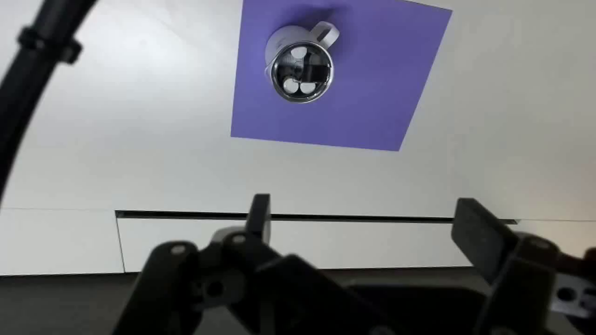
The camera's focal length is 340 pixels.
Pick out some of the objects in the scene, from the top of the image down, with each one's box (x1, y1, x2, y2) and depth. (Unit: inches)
- purple paper sheet: [231, 0, 451, 151], 22.1 in
- white mug: [265, 21, 339, 103], 17.0 in

